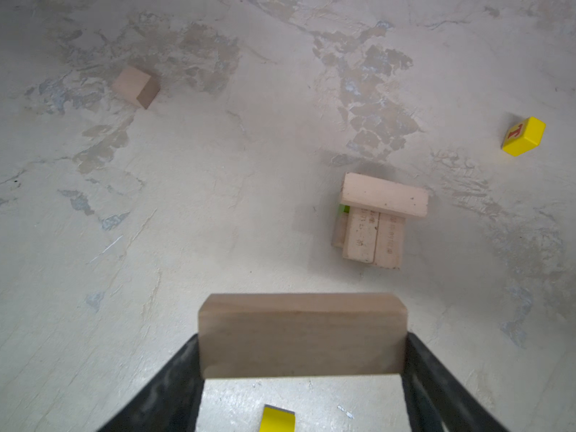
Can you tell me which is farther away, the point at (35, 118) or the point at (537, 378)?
the point at (35, 118)
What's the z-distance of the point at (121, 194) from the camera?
around 26.1 cm
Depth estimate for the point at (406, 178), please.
around 26.9 cm
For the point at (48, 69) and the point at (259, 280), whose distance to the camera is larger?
the point at (48, 69)
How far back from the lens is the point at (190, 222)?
around 25.6 cm
